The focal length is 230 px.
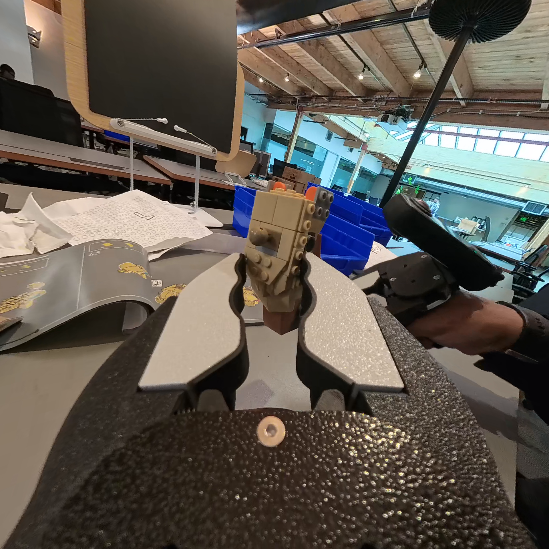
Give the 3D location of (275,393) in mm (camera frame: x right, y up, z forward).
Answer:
(1, -103, 200)

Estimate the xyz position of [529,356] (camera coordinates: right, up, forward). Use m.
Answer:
(0.257, -0.083, 0.233)

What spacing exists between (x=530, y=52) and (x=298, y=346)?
5.538 m

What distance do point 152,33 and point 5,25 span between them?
6910mm

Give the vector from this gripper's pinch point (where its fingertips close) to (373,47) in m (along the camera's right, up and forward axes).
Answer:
(1.718, 3.944, 3.872)

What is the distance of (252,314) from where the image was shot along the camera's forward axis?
287 millimetres

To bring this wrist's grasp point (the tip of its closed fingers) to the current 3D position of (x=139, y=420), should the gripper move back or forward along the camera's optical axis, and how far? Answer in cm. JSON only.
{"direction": "back", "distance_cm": 8.9}

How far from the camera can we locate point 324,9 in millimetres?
2179

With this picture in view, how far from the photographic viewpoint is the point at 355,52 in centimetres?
438.4

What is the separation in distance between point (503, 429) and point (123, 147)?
4.455 meters

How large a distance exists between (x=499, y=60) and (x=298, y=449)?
577.3 cm

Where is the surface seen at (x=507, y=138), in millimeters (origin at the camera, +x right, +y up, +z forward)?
(4996, 2916, 4941)

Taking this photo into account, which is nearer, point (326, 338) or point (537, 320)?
point (326, 338)

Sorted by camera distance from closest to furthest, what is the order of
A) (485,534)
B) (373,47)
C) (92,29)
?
(485,534) → (92,29) → (373,47)

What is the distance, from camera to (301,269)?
0.124 meters

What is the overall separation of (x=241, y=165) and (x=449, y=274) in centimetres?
209.9

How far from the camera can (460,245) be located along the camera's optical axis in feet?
0.658

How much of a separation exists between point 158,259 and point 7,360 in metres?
0.205

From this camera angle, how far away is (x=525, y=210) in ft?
16.250

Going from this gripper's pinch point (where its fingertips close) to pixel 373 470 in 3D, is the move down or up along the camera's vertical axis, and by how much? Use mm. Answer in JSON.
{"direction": "down", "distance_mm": 48}

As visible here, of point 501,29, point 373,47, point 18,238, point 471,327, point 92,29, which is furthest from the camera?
point 373,47

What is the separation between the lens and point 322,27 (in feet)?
11.969

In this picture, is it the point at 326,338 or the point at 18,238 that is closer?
the point at 326,338

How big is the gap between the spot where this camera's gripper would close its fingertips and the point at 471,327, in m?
0.221

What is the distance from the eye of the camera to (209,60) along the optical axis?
522mm

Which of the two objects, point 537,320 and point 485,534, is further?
point 537,320

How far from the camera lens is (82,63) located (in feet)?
1.336
